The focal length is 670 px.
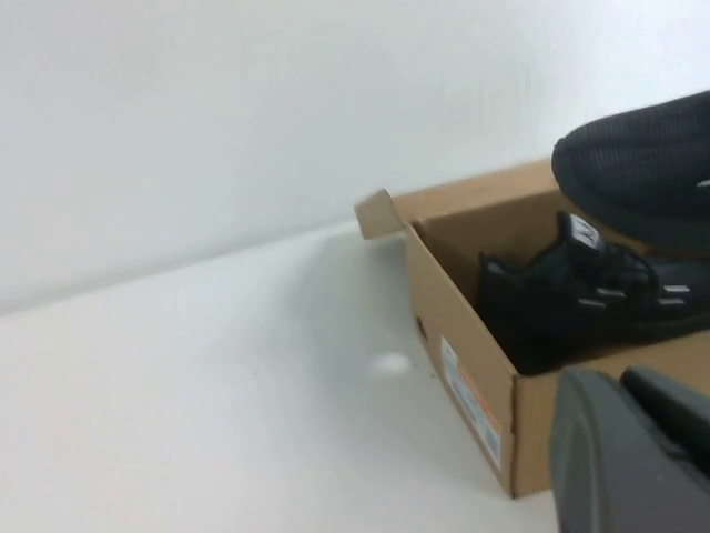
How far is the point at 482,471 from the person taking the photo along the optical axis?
53.0cm

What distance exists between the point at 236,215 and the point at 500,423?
1.461ft

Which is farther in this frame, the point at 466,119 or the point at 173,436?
the point at 466,119

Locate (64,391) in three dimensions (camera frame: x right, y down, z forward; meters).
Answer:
(-0.275, 0.105, 0.652)

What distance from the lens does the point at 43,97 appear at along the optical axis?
0.653 m

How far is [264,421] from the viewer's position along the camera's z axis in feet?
1.948

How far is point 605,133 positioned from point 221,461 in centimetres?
38.7

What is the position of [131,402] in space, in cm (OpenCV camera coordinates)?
(-20.4, 11.3, 63.0)

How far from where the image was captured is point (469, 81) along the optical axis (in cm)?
79.8

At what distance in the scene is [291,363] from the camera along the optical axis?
65.2 cm

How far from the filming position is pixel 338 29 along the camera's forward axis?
0.704 m

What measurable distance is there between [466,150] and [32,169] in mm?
501

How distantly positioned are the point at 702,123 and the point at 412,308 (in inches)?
12.60

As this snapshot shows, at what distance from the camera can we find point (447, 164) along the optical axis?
860mm

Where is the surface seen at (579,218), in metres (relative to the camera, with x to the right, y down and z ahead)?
(0.198, -0.055, 0.587)

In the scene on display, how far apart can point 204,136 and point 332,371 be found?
11.60 inches

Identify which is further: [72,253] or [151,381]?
[72,253]

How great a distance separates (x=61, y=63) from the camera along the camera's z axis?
642 millimetres

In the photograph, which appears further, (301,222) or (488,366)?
(301,222)

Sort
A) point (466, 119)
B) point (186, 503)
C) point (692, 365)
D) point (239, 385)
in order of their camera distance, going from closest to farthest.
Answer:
1. point (692, 365)
2. point (186, 503)
3. point (239, 385)
4. point (466, 119)

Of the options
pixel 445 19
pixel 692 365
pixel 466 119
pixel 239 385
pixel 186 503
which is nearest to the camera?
pixel 692 365

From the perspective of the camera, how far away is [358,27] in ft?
2.332

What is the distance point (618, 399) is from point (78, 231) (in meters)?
0.738
